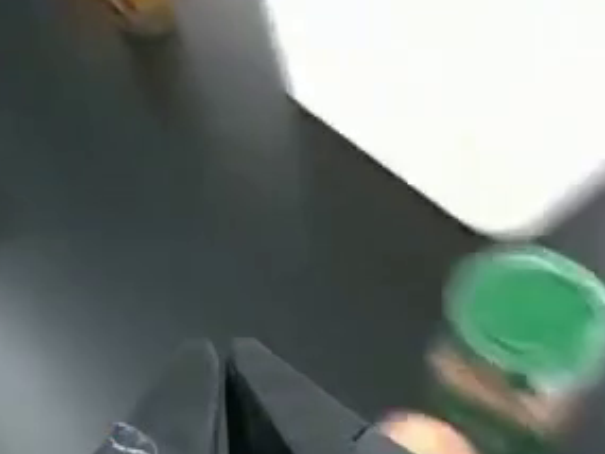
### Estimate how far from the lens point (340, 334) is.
Its depth is about 34.0 cm.

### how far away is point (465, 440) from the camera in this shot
25.5 cm, roughly.

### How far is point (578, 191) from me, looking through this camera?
It's about 38.1 cm away.

